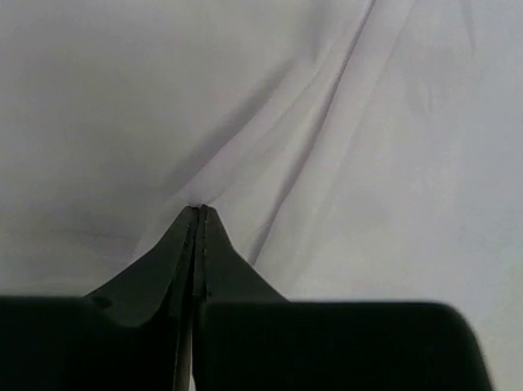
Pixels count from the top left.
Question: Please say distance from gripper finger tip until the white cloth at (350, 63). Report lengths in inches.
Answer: 2.9 in

